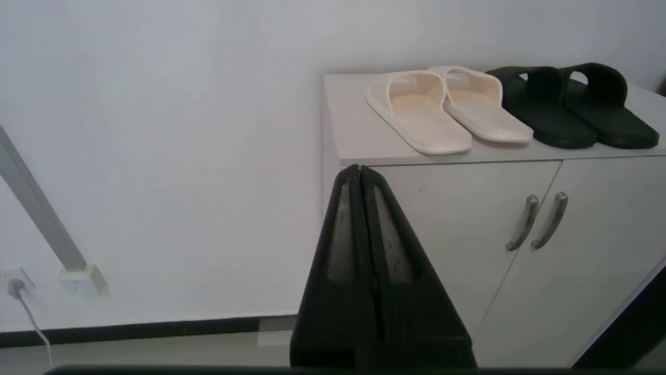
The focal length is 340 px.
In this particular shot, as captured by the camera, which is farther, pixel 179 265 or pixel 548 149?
pixel 179 265

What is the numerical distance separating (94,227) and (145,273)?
0.143 meters

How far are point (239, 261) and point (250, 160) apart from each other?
0.249m

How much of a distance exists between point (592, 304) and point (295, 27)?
60.7cm

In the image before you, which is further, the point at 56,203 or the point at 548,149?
the point at 56,203

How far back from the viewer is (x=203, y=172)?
583 millimetres

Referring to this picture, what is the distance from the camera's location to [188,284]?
740 millimetres

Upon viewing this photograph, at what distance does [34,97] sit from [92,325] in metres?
0.556

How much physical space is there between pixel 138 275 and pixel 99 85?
40.4 centimetres

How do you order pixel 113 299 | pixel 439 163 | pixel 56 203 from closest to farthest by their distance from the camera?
pixel 439 163 → pixel 56 203 → pixel 113 299

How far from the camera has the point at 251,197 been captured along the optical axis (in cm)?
62.3

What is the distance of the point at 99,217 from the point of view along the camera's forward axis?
2.004 ft

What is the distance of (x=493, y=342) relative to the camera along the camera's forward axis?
556 mm

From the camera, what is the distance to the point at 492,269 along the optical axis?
0.431 m

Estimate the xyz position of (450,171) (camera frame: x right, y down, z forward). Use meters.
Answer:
(0.114, -0.020, 0.324)

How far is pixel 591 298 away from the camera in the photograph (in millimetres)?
498

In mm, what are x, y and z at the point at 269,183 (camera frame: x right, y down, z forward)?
(-113, -15, 609)

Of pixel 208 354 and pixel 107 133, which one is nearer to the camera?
pixel 107 133

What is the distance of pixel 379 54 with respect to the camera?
509 mm

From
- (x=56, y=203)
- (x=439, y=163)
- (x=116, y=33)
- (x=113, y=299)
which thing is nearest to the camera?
(x=439, y=163)

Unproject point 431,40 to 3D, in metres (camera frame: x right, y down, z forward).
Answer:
(0.151, -0.230, 0.506)

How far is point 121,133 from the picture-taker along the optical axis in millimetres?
528

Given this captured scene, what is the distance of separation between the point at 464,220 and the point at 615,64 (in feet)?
1.522
